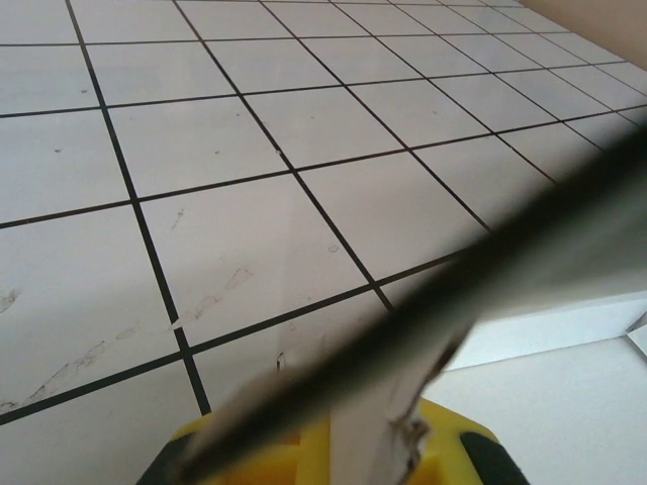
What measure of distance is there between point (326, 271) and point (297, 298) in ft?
0.079

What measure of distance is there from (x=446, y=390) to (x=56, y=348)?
0.551 ft

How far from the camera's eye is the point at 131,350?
16.7 cm

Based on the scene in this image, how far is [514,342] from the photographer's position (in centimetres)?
19.2

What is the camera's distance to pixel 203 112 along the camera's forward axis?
295mm

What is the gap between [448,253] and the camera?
0.244 metres

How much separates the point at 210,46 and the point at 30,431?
336mm

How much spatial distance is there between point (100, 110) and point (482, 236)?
10.69 inches

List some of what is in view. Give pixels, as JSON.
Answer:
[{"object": "box", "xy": [565, 328]}]

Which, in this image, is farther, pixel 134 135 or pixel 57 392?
pixel 134 135

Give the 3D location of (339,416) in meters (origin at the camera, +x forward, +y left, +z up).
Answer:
(0.069, -0.003, -0.030)

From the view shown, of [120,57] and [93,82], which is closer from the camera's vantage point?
[93,82]

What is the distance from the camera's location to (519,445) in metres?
0.169

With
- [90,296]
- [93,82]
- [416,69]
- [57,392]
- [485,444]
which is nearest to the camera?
[485,444]

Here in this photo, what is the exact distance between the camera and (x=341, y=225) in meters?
0.241

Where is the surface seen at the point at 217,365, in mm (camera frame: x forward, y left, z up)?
(170, 44, -51)

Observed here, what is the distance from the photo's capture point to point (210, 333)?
0.586 ft

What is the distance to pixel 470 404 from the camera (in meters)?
0.177
